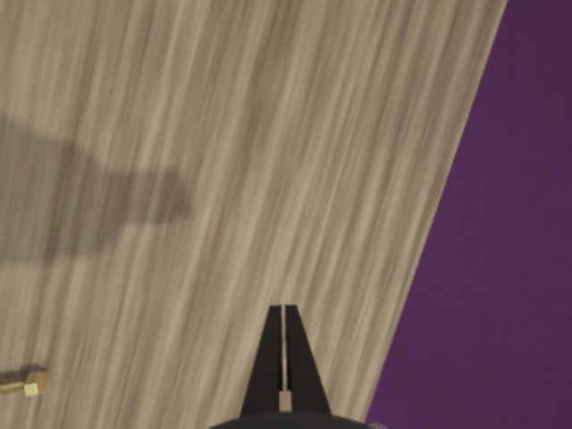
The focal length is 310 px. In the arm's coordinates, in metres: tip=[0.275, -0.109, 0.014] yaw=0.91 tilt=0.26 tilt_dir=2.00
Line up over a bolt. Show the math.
Bolt: at (26, 383)
Where the gripper would land: (266, 256)
Gap right in the picture ≈ -0.144 m
Gap up in the picture ≈ -0.065 m
Picture right, in the arm's axes = (cos(yaw), sin(yaw)) = (cos(0.91), sin(0.91)) = (0.614, 0.790)
Picture up, in the arm's axes = (-sin(yaw), cos(yaw)) = (-0.790, 0.614)
Move = gap right · picture right + gap up · picture up = -0.144 · (0.614, 0.790) + (-0.065) · (-0.790, 0.614) = (-0.037, -0.154) m
New position = tip + move = (0.275, -0.109) + (-0.037, -0.154) = (0.238, -0.263) m
Length of the move = √((-0.037)² + (-0.154)²) = 0.158 m
Lined up before moving (within 0.02 m)? 0.158 ≥ 0.02, so no
